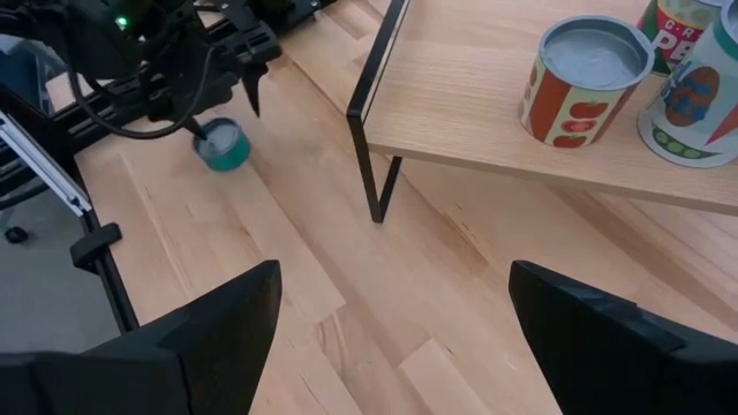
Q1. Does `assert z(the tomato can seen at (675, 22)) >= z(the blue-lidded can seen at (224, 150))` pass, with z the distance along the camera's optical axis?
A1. No.

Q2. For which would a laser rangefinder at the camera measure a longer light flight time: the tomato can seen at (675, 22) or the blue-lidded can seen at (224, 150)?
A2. The blue-lidded can.

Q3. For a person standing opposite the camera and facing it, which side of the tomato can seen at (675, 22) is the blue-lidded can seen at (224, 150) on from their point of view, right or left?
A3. Right.

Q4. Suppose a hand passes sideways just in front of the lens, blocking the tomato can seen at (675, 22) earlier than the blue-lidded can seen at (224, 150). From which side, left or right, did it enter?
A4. Right.

